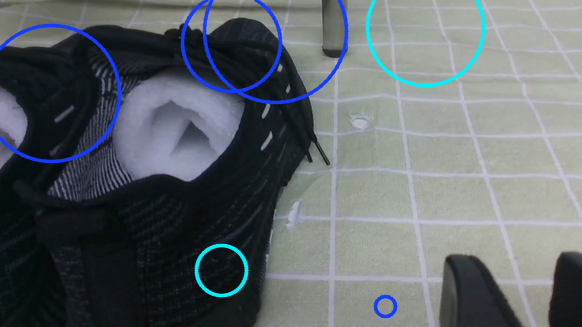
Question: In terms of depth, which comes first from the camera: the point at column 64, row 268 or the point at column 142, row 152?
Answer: The point at column 64, row 268 is closest.

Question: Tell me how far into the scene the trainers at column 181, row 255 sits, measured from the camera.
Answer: Estimated at 20.1 centimeters.

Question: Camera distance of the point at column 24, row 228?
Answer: 22.1 centimeters from the camera.

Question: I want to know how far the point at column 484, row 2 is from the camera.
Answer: I'd say 50.9 centimeters.

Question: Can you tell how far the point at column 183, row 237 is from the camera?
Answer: It's roughly 19.6 centimeters from the lens.

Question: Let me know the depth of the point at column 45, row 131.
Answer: About 23.8 centimeters from the camera.

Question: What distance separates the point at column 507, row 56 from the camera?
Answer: Looks like 43.3 centimeters.

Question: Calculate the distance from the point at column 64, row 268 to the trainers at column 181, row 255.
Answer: Straight line: 4.6 centimeters.

